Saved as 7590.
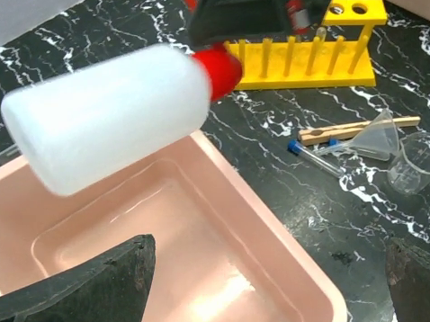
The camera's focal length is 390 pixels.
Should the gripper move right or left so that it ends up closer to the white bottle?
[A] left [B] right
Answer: [A] left
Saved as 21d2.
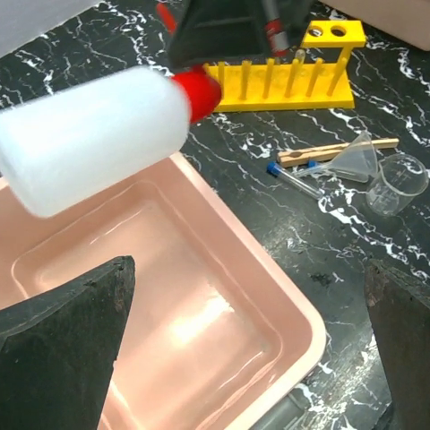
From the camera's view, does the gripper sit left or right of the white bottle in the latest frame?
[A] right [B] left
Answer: [A] right
